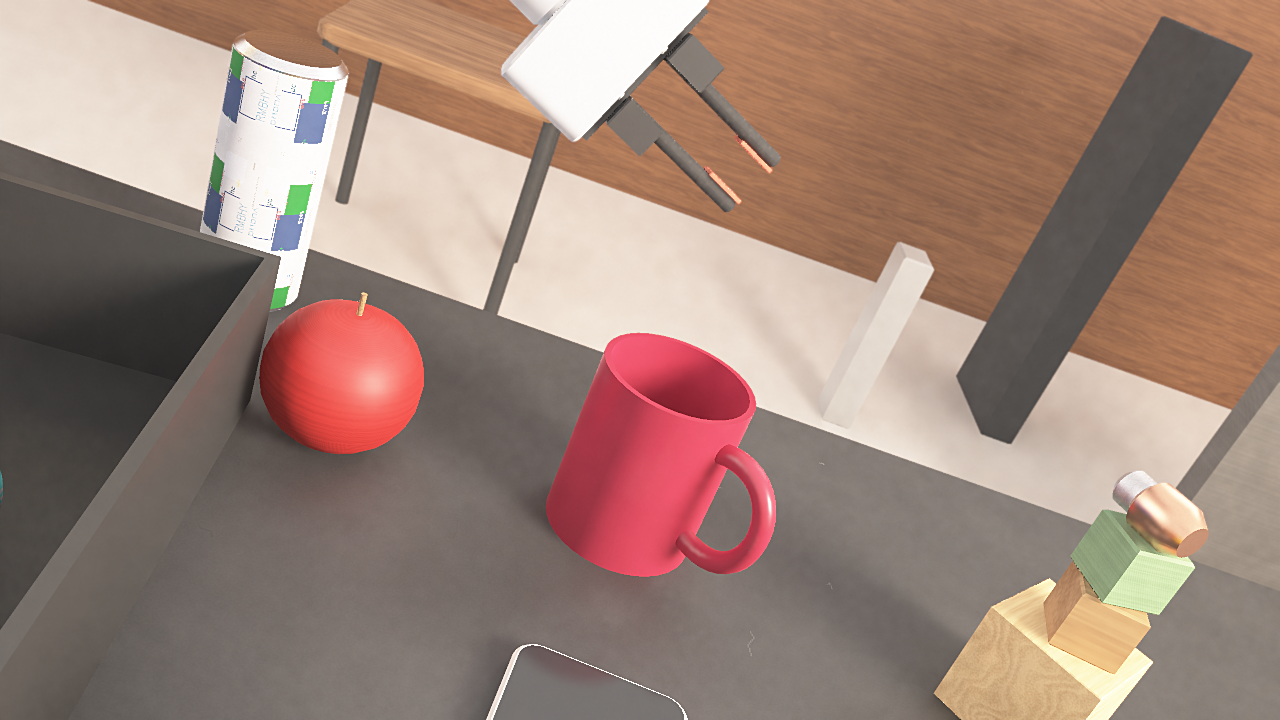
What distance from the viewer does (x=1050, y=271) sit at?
232.4cm

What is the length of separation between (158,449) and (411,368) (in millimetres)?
138

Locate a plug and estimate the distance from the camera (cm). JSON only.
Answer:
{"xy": [1161, 514], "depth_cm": 40.9}

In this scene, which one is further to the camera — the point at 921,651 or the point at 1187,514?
the point at 921,651

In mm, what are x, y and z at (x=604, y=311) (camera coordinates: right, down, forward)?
(-75, -103, 2254)

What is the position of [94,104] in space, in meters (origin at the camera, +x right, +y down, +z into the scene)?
(-1.155, -0.541, 2.248)

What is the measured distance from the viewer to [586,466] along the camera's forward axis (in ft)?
1.51

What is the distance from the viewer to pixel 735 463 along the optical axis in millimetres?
444

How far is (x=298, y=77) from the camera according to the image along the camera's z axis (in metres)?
0.49

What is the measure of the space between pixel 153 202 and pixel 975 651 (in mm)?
501

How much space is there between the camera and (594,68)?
1.899ft

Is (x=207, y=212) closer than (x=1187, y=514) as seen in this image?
No

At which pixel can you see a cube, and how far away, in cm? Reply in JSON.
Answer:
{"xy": [1128, 566], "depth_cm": 41.6}

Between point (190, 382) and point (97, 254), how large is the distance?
0.13 metres

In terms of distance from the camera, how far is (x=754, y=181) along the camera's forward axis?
9.612ft

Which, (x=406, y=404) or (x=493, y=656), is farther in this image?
(x=406, y=404)

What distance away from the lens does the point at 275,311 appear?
557 millimetres

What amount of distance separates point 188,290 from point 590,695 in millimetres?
240

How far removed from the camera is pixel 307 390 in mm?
435
